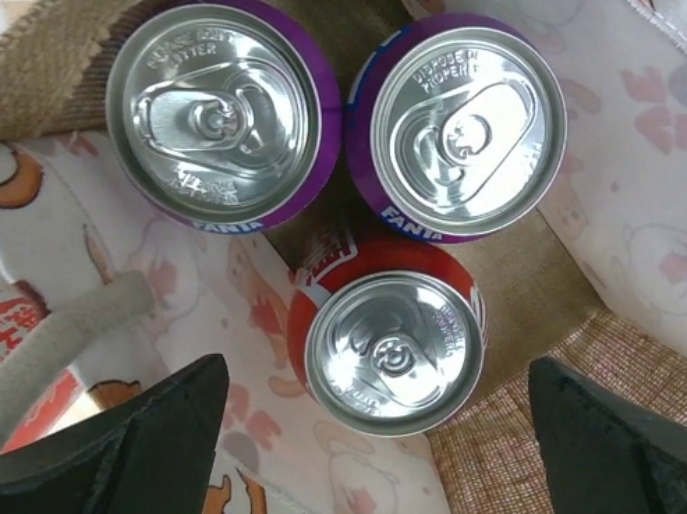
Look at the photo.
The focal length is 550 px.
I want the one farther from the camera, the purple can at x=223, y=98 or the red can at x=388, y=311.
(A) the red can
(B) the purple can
(A) the red can
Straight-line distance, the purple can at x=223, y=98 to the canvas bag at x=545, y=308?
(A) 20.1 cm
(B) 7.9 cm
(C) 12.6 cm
(A) 20.1 cm
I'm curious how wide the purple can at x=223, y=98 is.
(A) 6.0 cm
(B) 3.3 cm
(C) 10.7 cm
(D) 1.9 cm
(A) 6.0 cm
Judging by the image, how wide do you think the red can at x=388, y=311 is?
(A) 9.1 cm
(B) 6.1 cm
(B) 6.1 cm
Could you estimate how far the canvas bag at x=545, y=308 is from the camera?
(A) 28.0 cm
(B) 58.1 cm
(A) 28.0 cm
